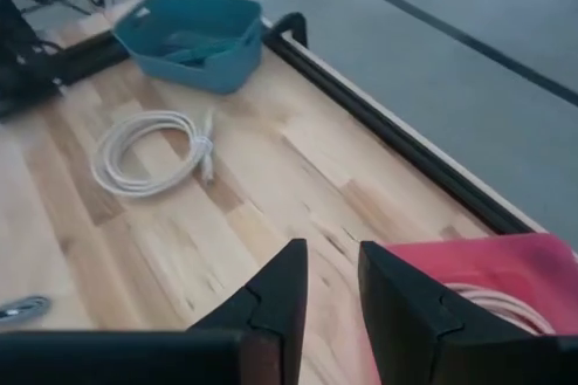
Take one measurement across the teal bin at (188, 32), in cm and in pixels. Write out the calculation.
Real size ~ 21.9 cm
Edges: (117, 23), (260, 51)
Size in pixels = sqrt((260 - 117)**2 + (51 - 23)**2) = 146 px
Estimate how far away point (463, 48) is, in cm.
199.1
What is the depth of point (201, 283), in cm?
40.9
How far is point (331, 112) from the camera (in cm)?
53.9
